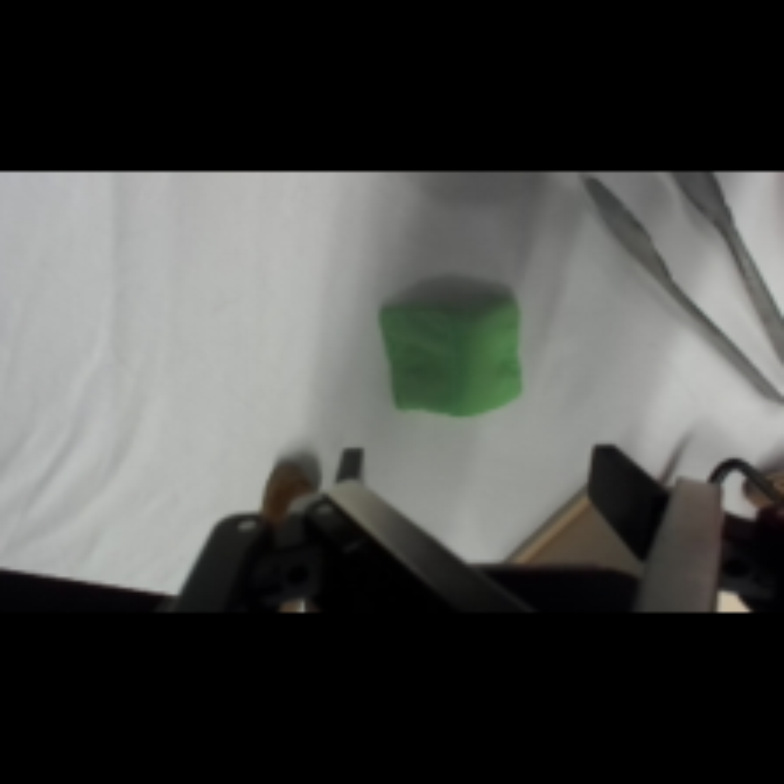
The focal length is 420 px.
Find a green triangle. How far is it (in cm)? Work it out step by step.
Pixel: (453, 351)
Edges: (390, 362), (515, 352)
Apparent size = √((515 − 390)² + (362 − 352)²) = 125 px
Physical size ≈ 9.0 cm
Distance from the camera = focal length × physical size ÷ apparent size = 420 × 9.0 ÷ 125 = 30.2 cm
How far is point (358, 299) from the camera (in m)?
0.31
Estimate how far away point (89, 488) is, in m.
0.36
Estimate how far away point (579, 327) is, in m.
0.31
